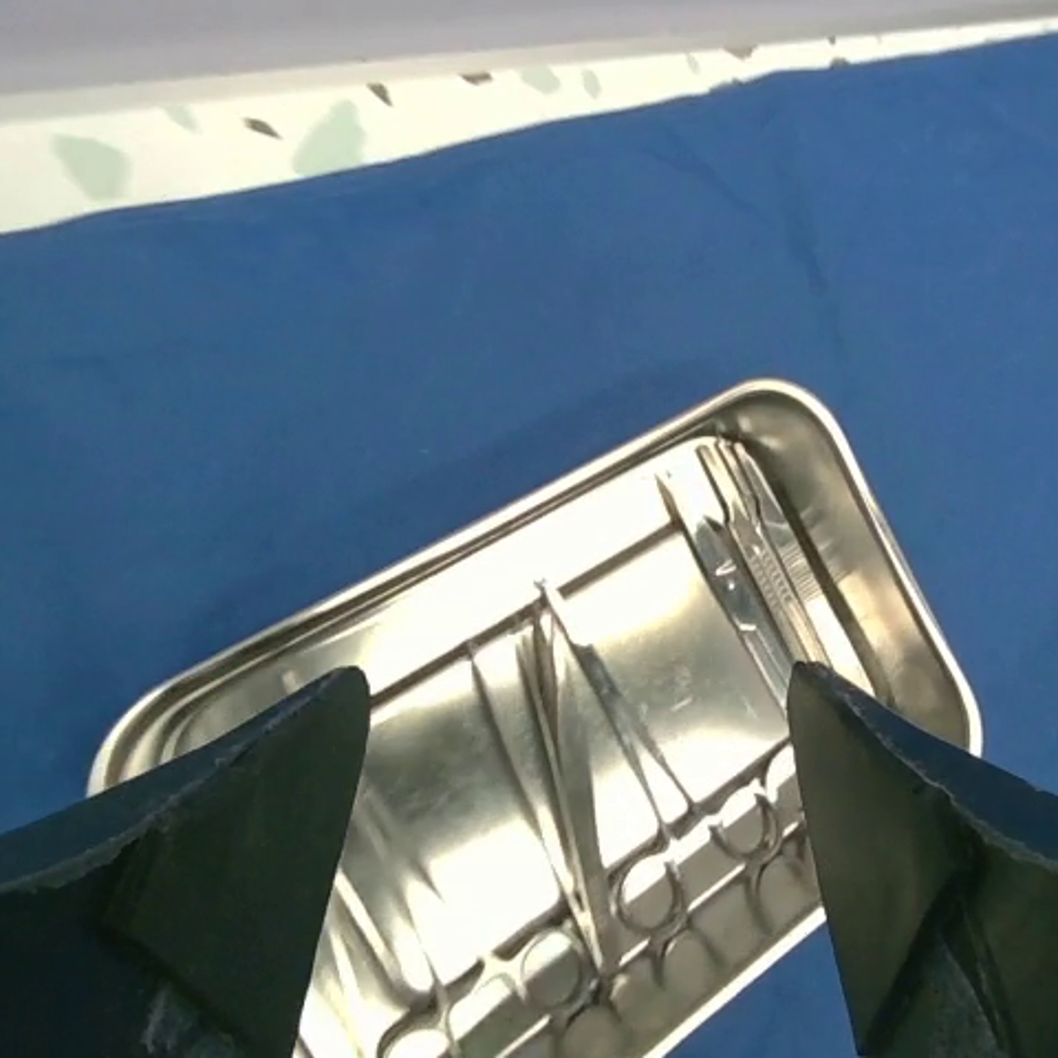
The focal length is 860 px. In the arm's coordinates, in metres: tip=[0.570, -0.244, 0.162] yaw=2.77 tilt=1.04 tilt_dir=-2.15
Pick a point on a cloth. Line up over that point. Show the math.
Cloth: at (195, 413)
Spot straight below the gripper: (455, 678)
Offset right in the picture ≈ -0.080 m
Offset up in the picture ≈ 0.077 m
Picture right, in the arm's axes = (cos(yaw), sin(yaw)) = (cos(2.77), sin(2.77)) = (-0.932, 0.363)
Picture up, in the arm's axes = (-sin(yaw), cos(yaw)) = (-0.363, -0.932)
Move = offset right × picture right + offset up × picture up = -0.080 × (-0.932, 0.363) + 0.077 × (-0.363, -0.932) = (0.047, -0.101) m
Goal = tip + move = (0.570, -0.244) + (0.047, -0.101) = (0.617, -0.345) m
Length of the move = √(0.047² + (-0.101)²) = 0.111 m
Already lined up (within 0.02 m)? 0.111 ≥ 0.02, so no
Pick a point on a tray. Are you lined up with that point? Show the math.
Tray: at (576, 869)
Spot straight below the gripper: (455, 678)
Offset right in the picture ≈ 0.041 m
Offset up in the picture ≈ -0.062 m
Picture right, in the arm's axes = (cos(yaw), sin(yaw)) = (cos(2.77), sin(2.77)) = (-0.932, 0.363)
Picture up, in the arm's axes = (-sin(yaw), cos(yaw)) = (-0.363, -0.932)
Move = offset right × picture right + offset up × picture up = 0.041 × (-0.932, 0.363) + (-0.062) × (-0.363, -0.932) = (-0.016, 0.073) m
Goal = tip + move = (0.570, -0.244) + (-0.016, 0.073) = (0.554, -0.171) m
Length of the move = √((-0.016)² + 0.073²) = 0.075 m
Lined up (within 0.02 m)? 0.075 ≥ 0.02, so no
